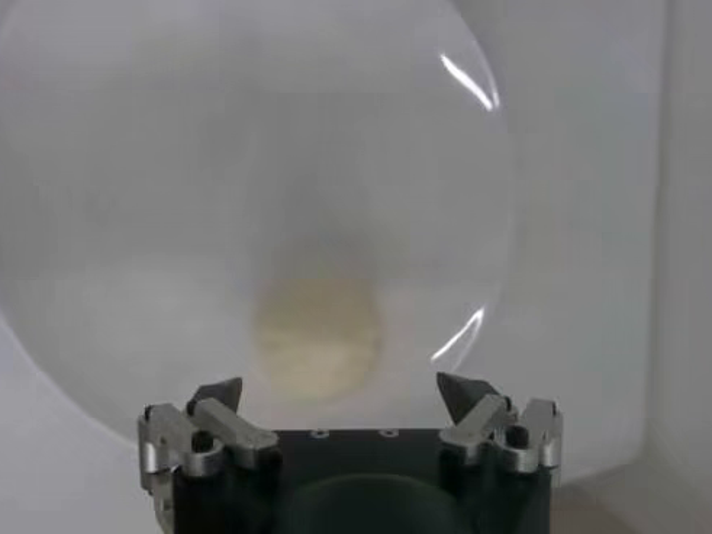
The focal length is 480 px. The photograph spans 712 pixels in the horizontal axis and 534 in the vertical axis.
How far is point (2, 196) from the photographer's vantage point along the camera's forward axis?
21.8cm

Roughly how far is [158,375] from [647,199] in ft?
1.344

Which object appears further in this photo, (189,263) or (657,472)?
(657,472)

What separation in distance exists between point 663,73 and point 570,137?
11.3cm

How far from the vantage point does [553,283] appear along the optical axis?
0.388 m

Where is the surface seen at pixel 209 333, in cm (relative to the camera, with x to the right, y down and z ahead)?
(-8.7, 3.9, 27.5)

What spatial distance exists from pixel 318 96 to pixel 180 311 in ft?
0.495

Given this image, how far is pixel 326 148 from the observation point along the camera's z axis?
29.5 cm

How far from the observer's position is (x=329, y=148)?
29.6 centimetres

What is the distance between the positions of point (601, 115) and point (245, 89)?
0.282m

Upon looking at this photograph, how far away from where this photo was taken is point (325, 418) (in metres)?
0.311

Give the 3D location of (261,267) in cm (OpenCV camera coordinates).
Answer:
(-5.7, 0.0, 28.5)

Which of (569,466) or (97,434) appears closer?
(97,434)

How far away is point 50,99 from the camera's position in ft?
0.738

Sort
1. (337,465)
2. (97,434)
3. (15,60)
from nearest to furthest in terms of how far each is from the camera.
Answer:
(337,465)
(15,60)
(97,434)

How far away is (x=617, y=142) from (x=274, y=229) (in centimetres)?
29.3

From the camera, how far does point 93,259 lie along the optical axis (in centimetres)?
24.4

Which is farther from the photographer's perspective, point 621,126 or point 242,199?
point 621,126

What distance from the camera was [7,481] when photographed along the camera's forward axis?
0.239m

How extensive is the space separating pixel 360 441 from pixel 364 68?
226 mm

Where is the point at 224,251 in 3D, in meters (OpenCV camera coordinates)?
(-0.078, -0.009, 0.275)

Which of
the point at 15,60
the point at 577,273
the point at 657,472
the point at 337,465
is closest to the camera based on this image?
the point at 337,465

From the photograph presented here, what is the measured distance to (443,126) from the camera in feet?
1.056
